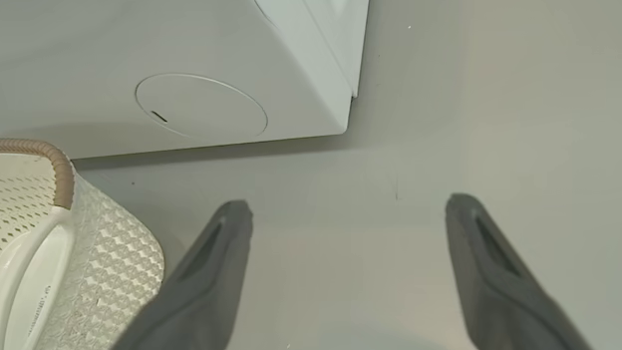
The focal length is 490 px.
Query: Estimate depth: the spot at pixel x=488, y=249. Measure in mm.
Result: Looks like 94 millimeters.
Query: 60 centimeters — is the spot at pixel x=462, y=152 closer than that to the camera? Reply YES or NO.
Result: YES
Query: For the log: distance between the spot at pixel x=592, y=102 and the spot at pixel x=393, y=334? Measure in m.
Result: Approximately 0.228 meters.
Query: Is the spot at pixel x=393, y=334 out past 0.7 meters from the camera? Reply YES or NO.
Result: NO
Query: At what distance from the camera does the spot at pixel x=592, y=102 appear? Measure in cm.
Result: It's 35.5 centimeters away.
